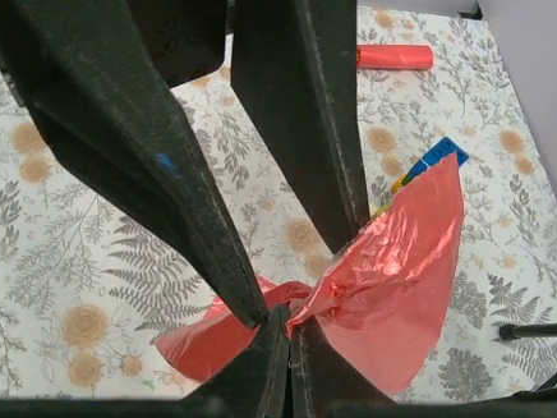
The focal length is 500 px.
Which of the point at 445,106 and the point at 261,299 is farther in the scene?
the point at 445,106

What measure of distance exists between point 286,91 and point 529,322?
54.3 cm

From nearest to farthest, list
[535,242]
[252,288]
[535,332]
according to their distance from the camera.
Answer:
[252,288], [535,332], [535,242]

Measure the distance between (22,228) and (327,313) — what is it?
0.447 meters

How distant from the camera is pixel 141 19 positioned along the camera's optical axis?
13.4 cm

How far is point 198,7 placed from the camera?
0.142 m

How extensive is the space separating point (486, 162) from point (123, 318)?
0.496m

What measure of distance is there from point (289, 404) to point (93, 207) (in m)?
0.475

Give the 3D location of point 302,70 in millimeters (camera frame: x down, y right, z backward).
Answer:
(-33, 6, -122)

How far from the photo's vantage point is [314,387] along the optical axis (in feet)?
0.274

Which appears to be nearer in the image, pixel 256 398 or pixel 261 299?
pixel 256 398

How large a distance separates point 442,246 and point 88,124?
9.6 cm

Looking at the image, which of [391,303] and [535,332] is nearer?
[391,303]

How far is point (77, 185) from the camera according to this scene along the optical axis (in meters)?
0.525

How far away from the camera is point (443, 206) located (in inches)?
5.40

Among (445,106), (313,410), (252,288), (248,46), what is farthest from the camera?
(445,106)

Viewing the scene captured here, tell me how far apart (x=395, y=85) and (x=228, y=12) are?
0.589 metres

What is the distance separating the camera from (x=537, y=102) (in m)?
0.715

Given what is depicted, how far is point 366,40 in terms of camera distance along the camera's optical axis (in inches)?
28.78

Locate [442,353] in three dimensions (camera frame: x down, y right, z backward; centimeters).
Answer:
(15.4, 17.6, -52.0)

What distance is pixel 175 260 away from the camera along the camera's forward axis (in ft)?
1.666

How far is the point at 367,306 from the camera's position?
0.131m

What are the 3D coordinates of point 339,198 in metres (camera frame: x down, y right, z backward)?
(-0.002, 0.016, -0.132)
